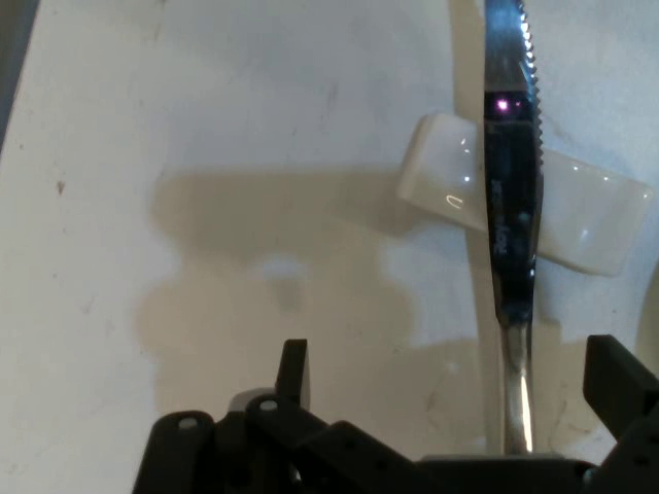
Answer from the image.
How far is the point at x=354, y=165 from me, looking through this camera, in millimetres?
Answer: 221 mm
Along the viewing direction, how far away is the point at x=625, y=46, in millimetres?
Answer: 206 mm
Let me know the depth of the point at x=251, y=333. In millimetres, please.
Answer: 232 mm
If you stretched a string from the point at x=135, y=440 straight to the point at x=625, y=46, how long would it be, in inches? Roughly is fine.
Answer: 9 in
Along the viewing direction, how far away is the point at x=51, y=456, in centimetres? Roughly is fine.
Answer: 25 cm
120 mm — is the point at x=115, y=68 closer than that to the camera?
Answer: nope
